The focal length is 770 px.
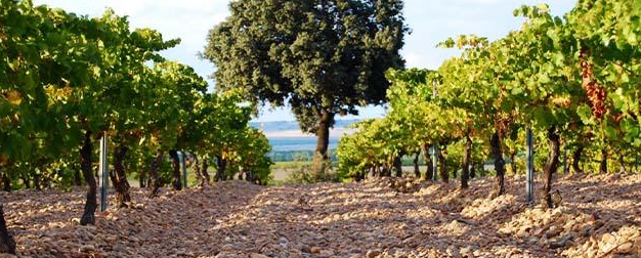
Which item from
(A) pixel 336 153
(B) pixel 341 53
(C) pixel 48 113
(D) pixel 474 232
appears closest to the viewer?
(C) pixel 48 113

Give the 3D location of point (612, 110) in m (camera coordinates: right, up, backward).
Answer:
(4.01, 0.26, -10.53)

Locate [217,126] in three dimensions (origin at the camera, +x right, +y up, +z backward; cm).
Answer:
(-397, 10, -2963)

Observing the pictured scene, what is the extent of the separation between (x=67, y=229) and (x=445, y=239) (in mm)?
7236

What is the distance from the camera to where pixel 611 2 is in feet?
31.5

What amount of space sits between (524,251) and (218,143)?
22549 mm

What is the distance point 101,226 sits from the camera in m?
16.1

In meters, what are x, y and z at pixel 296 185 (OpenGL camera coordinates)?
(-1.25, -2.96, -40.04)

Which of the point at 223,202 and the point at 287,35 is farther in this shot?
the point at 287,35

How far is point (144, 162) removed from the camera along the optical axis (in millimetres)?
42150

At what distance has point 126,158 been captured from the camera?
37.1m

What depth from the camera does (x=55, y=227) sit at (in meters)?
15.8

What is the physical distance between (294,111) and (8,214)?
103 feet

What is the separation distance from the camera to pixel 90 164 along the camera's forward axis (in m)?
16.5

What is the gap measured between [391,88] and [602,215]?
74.2ft

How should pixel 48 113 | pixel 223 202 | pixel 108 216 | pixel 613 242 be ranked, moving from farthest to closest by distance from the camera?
pixel 223 202
pixel 108 216
pixel 613 242
pixel 48 113

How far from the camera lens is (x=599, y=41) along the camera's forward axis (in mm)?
8840

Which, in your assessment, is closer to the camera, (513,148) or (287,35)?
(513,148)

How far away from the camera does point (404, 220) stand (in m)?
17.5

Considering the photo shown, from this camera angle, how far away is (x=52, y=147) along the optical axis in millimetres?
8019

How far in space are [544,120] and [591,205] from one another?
381 inches

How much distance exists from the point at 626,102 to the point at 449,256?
4222mm

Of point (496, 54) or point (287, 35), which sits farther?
point (287, 35)
